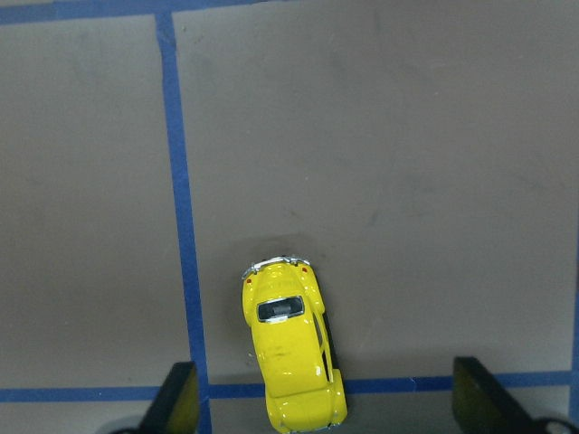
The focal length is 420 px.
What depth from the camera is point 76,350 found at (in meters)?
0.272

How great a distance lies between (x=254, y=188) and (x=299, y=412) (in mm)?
132

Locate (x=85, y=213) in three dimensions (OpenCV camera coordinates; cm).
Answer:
(-12.6, -0.2, 25.7)

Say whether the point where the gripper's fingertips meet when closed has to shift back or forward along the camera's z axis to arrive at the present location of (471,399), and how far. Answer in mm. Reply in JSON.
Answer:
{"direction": "back", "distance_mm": 30}

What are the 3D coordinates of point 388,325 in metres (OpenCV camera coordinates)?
(0.060, 0.067, 0.261)

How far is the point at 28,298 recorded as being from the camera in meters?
0.268

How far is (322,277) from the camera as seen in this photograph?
0.259m

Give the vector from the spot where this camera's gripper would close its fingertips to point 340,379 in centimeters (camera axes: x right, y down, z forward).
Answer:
(1.8, 4.0, 9.4)

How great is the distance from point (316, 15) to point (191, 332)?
8.02 inches

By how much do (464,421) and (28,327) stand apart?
0.263m

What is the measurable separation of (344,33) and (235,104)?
73 millimetres

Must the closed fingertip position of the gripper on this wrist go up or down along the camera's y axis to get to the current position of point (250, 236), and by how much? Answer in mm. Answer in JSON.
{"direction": "up", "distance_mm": 46}

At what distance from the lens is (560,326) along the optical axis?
25.6 centimetres

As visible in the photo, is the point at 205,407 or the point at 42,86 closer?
the point at 42,86

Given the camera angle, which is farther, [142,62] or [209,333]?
[209,333]

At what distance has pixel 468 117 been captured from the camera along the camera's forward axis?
23.9 centimetres

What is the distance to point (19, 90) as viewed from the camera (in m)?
0.248

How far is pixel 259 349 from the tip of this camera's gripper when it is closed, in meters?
0.079

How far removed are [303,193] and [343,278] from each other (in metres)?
0.058

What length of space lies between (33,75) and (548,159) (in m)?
0.303

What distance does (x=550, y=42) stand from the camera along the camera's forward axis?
231 mm

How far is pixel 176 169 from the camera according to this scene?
251 millimetres

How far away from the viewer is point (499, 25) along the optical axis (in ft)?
0.759

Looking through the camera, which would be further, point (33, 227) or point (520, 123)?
point (33, 227)

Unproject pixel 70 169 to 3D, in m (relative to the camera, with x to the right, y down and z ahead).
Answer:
(-0.133, -0.029, 0.254)
